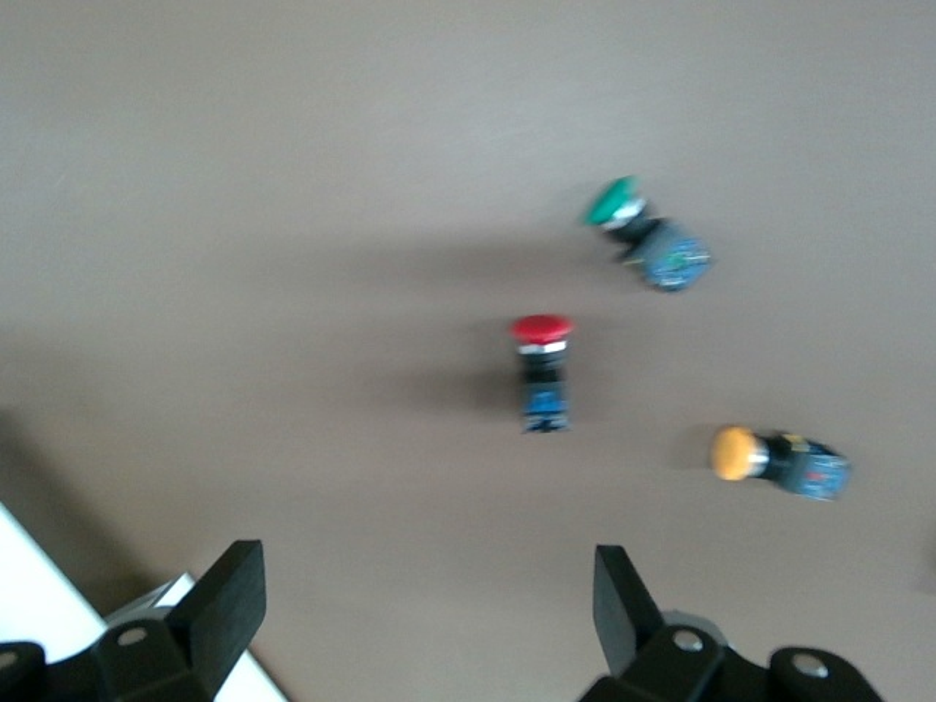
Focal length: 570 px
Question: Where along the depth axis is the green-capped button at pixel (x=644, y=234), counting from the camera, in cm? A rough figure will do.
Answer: 36 cm.

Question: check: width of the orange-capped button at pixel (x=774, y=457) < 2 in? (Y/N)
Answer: Y.

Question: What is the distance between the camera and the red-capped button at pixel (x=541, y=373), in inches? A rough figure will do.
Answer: 15 in.

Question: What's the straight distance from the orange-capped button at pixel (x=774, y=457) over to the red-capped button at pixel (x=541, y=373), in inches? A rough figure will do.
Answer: 7 in.

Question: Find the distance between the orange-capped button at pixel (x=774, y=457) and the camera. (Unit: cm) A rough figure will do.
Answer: 40 cm.

